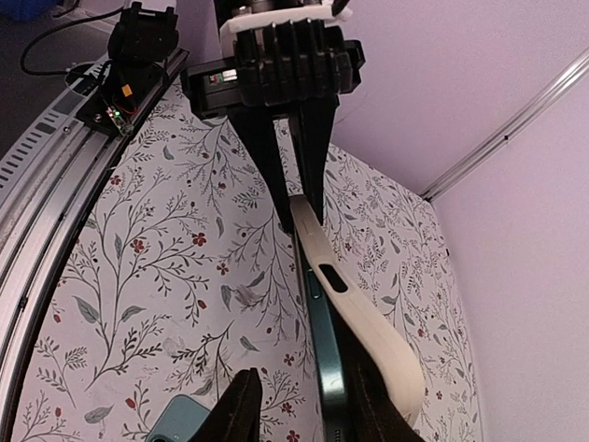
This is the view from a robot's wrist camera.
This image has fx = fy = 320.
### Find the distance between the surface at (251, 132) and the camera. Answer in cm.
16.1 centimetres

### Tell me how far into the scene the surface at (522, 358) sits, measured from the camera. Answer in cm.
47.0 centimetres

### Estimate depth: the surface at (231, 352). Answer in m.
0.316 metres

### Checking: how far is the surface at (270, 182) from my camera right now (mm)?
172 millimetres

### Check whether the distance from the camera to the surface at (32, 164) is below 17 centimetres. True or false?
false

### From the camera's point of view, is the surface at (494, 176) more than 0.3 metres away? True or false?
true

